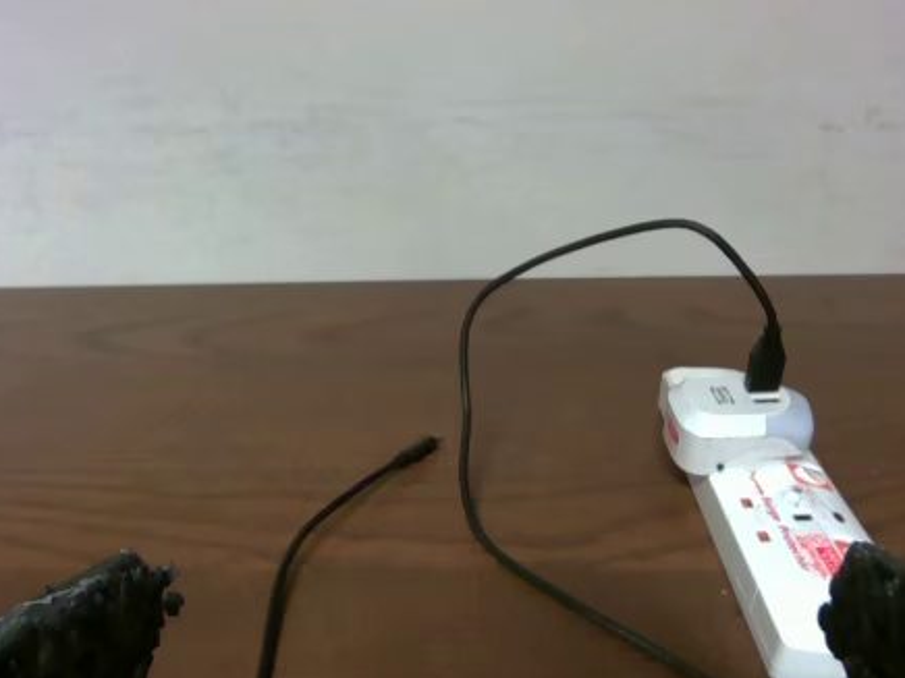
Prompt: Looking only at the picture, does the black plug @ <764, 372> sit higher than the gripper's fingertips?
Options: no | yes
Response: yes

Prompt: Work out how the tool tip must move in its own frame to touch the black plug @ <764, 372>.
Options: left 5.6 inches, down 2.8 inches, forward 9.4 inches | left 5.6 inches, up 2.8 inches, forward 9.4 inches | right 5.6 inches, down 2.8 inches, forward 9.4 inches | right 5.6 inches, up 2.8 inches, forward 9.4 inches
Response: right 5.6 inches, down 2.8 inches, forward 9.4 inches

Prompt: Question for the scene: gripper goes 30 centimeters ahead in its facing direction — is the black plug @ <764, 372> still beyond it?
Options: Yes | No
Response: No

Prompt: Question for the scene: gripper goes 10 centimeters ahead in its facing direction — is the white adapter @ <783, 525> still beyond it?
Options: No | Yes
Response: Yes

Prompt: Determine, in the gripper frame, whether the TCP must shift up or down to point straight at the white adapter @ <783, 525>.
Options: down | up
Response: down

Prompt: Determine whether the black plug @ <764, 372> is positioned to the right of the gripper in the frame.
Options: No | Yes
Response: Yes

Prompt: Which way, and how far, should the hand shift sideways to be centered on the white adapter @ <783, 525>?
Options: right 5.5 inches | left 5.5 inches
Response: right 5.5 inches

